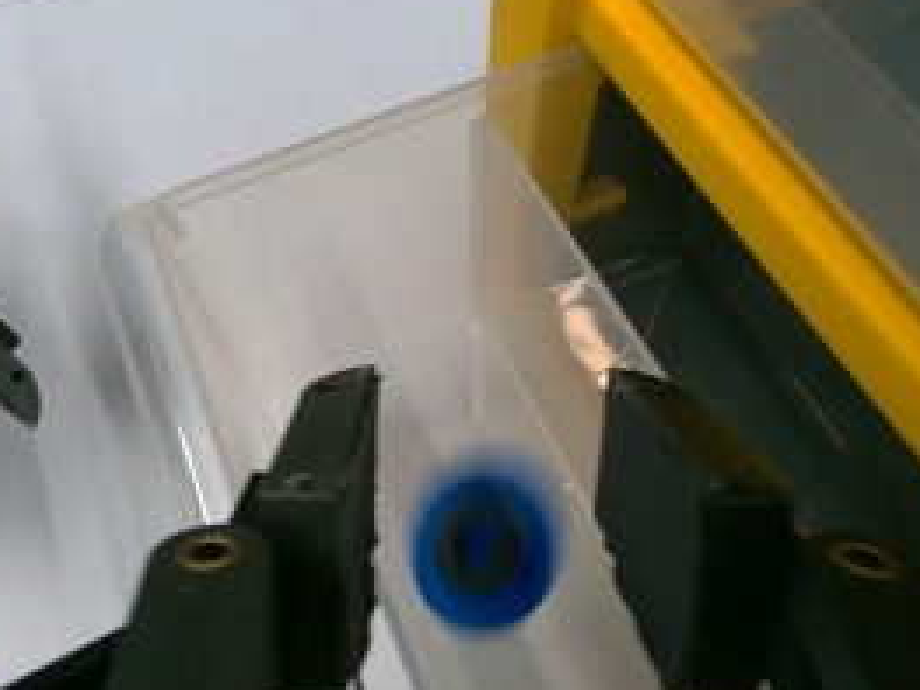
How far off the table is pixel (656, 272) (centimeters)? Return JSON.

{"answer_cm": 1.9}

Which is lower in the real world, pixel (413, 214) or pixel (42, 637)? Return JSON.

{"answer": "pixel (42, 637)"}

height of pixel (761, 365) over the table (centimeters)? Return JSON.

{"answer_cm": 1.6}

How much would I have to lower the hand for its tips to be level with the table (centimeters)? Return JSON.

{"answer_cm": 10.7}

